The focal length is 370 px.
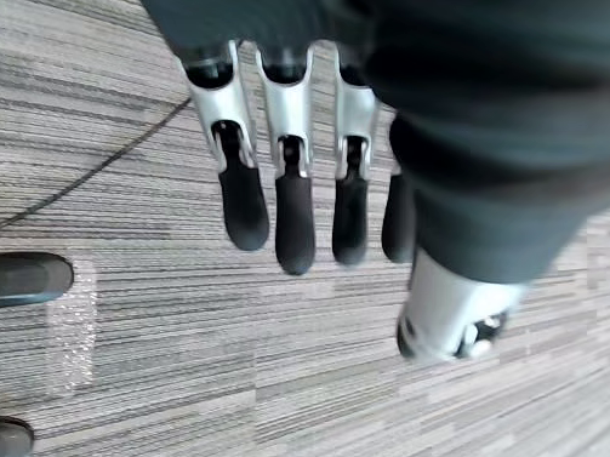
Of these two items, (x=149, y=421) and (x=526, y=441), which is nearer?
(x=149, y=421)

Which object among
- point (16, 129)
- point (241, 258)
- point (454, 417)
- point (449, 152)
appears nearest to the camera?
point (449, 152)

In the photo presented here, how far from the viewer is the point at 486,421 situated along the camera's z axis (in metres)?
1.129

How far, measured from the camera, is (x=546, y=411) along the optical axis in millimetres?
1312

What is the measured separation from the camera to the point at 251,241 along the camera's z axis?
0.480 ft

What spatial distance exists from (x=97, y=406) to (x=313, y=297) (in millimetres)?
402

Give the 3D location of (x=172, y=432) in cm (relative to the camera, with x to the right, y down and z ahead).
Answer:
(-21.2, 32.9, 59.8)

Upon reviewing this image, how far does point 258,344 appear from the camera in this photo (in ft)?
2.255

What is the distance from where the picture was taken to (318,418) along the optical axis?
751mm

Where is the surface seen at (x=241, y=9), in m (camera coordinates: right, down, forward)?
(-0.013, -0.045, 0.077)

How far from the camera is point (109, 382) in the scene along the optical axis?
1.823 ft

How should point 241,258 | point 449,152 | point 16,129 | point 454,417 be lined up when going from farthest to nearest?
point 454,417 > point 241,258 > point 16,129 > point 449,152

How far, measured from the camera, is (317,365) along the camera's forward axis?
758mm

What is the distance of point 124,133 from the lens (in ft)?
1.897

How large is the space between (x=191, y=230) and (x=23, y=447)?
1.189 feet

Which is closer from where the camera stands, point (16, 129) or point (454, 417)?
point (16, 129)

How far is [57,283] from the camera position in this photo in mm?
522

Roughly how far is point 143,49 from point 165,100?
80 millimetres

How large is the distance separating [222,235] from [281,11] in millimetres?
603

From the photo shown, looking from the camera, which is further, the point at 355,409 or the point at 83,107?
the point at 355,409

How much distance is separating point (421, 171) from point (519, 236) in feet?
0.067

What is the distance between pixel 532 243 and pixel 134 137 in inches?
24.45

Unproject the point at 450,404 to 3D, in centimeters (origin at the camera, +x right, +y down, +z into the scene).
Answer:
(42.3, 50.9, 102.5)
